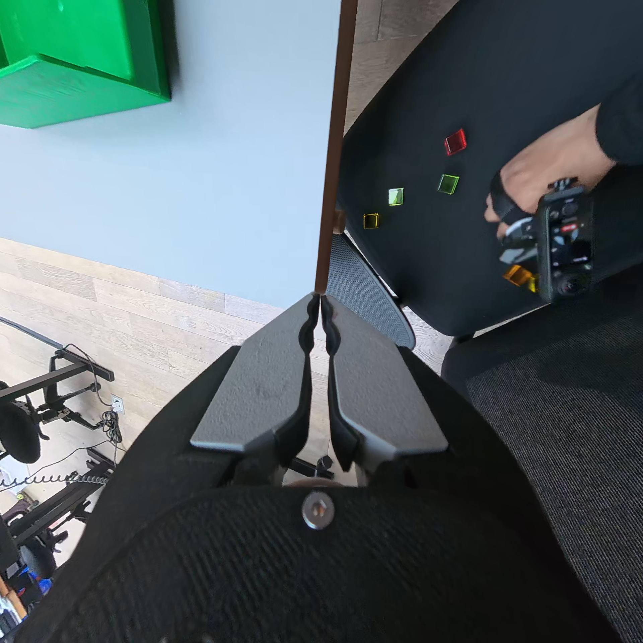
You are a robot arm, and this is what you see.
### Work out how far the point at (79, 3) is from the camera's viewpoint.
26 centimeters.

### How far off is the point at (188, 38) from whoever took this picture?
23 centimeters.

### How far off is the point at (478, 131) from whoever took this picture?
41 centimeters.

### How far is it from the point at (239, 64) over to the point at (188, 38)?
6 centimeters.

